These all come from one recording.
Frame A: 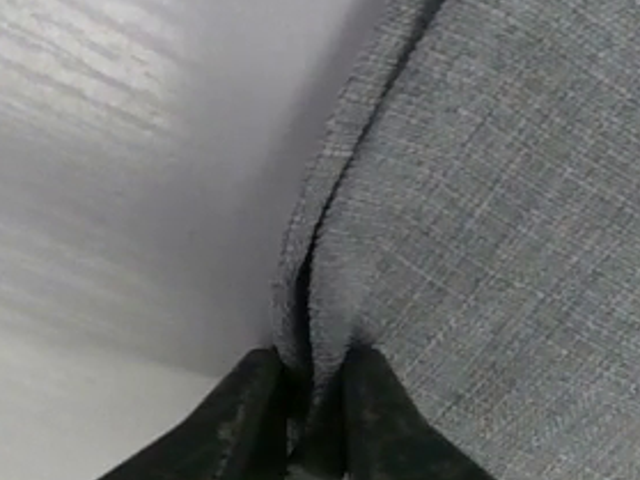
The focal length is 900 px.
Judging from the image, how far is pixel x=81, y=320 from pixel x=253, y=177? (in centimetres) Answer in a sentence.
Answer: From pixel x=81, y=320 to pixel x=253, y=177 it is 3.8 cm.
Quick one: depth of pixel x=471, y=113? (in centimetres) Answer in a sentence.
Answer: Pixel x=471, y=113 sits 12.7 cm from the camera.
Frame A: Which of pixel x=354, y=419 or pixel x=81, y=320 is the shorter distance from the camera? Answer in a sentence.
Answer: From the camera's viewpoint, the closer of pixel x=354, y=419 and pixel x=81, y=320 is pixel x=354, y=419.
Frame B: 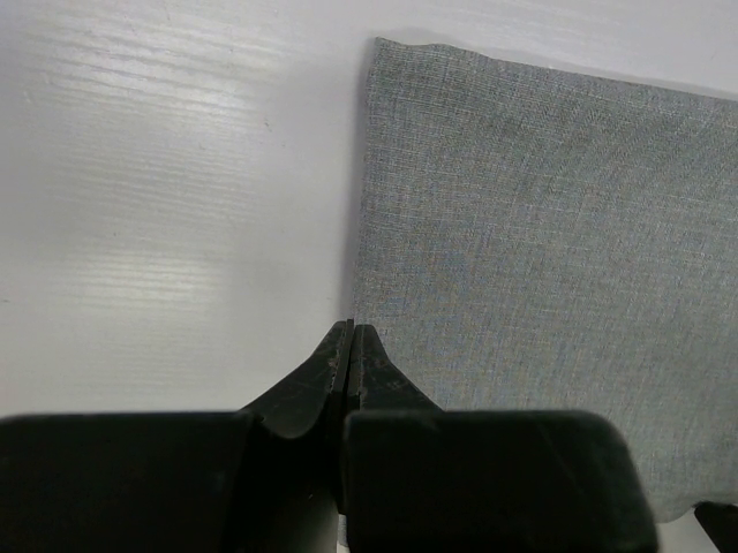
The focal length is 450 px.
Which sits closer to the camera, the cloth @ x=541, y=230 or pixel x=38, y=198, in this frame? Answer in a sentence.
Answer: Looking at the cloth @ x=541, y=230 and pixel x=38, y=198, the camera sits closer to pixel x=38, y=198.
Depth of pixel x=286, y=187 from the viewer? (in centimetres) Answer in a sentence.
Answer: Along the camera's viewing axis, pixel x=286, y=187 is 19.0 cm out.
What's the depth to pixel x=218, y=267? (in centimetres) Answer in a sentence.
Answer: Seen from the camera, pixel x=218, y=267 lies at a depth of 19.7 cm.
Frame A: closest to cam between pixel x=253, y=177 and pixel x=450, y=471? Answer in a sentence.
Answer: From the camera's viewpoint, the closer of pixel x=253, y=177 and pixel x=450, y=471 is pixel x=450, y=471.
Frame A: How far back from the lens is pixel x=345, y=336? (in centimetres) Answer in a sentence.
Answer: The distance between the camera and pixel x=345, y=336 comes out to 14.2 cm.
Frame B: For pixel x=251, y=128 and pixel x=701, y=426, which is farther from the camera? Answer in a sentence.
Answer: Between pixel x=251, y=128 and pixel x=701, y=426, the one lying at greater depth is pixel x=701, y=426.
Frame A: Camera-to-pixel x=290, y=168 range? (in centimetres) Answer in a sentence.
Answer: Pixel x=290, y=168 is at a depth of 13.2 cm.
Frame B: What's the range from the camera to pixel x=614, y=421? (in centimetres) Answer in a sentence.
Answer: The range from the camera to pixel x=614, y=421 is 26.3 cm.
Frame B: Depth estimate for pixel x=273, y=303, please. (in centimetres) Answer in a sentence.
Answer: The depth of pixel x=273, y=303 is 20.7 cm.
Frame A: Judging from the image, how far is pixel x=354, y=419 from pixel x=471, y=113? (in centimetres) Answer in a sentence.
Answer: Pixel x=354, y=419 and pixel x=471, y=113 are 4.7 cm apart.
